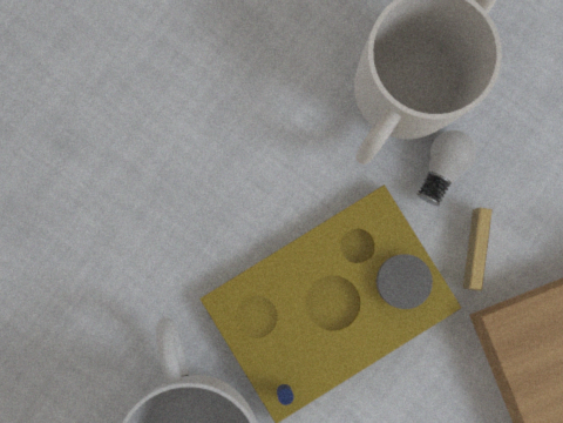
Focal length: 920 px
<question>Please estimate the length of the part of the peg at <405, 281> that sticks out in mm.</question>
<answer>9 millimeters</answer>
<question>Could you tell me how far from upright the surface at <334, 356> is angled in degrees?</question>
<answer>90 degrees</answer>
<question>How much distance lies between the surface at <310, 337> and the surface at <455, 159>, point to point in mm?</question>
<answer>147 millimeters</answer>
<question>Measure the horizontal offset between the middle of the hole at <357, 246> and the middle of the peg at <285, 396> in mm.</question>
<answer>104 millimeters</answer>
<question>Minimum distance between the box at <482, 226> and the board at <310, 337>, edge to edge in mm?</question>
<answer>9 millimeters</answer>
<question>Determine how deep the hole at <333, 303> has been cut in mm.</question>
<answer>7 millimeters</answer>
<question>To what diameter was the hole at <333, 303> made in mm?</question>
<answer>35 millimeters</answer>
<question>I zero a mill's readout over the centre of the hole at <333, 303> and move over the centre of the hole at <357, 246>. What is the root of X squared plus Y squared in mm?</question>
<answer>40 millimeters</answer>
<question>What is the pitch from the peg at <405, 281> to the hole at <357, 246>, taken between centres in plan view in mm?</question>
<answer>37 millimeters</answer>
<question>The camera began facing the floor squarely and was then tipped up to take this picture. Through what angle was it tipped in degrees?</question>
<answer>4 degrees</answer>
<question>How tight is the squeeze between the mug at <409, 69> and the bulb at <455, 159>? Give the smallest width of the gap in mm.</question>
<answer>3 millimeters</answer>
